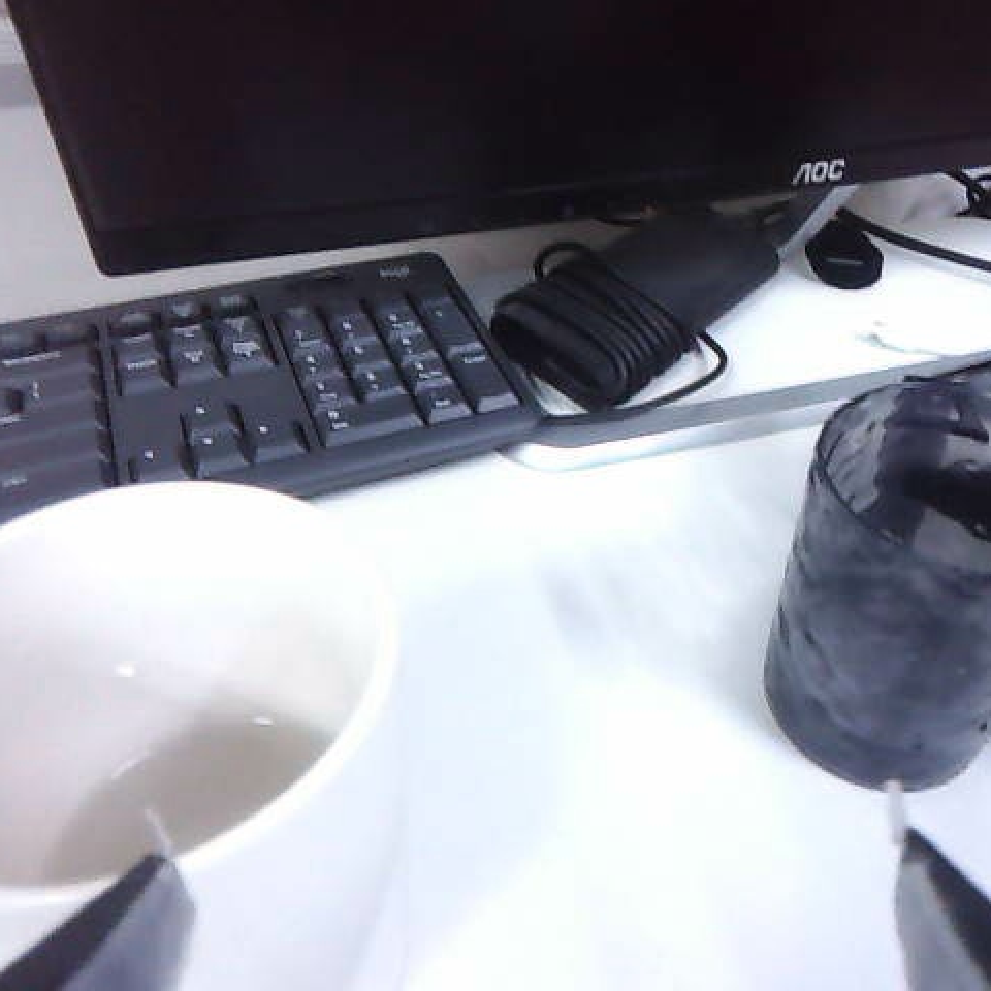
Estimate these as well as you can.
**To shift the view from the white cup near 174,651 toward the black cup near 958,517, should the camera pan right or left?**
right

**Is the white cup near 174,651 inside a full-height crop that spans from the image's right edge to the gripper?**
no

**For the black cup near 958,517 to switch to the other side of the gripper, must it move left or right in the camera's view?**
left

